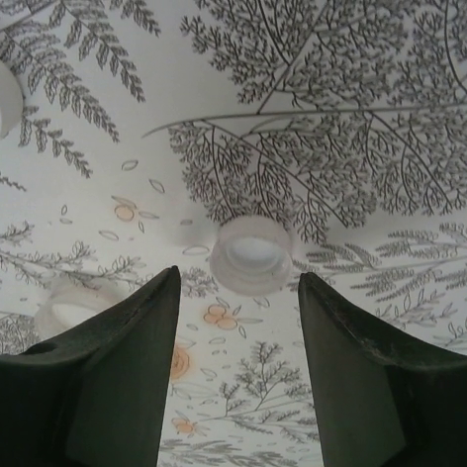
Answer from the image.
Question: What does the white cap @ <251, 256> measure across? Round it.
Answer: around 3 cm

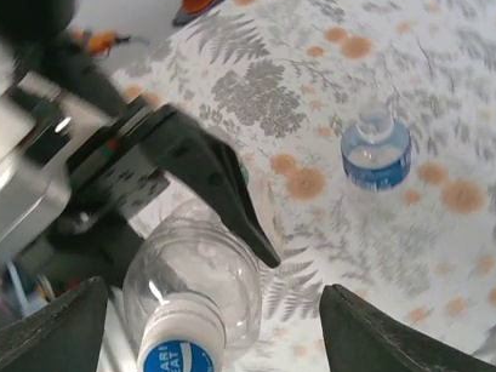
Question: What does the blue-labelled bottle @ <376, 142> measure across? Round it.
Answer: around 7 cm

